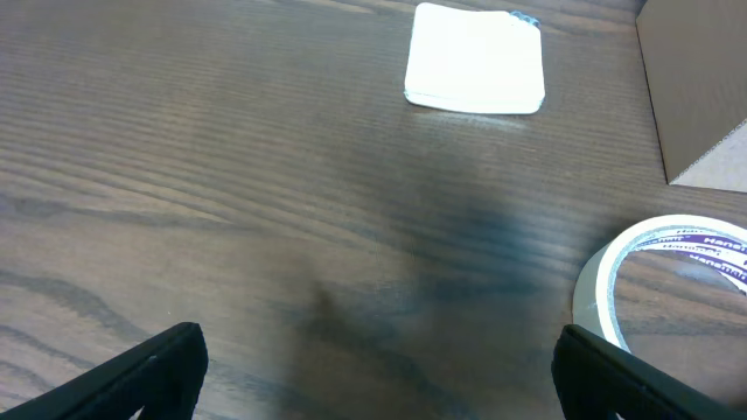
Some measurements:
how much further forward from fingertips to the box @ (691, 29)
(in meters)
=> The box @ (691, 29) is 0.144 m ahead.
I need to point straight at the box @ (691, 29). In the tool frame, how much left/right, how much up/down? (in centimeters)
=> Move 16.2 cm right and 7.1 cm up.
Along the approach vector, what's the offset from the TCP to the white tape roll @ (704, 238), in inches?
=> 2.8 in more.
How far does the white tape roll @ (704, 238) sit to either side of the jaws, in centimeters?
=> From here, 14.4 cm right.
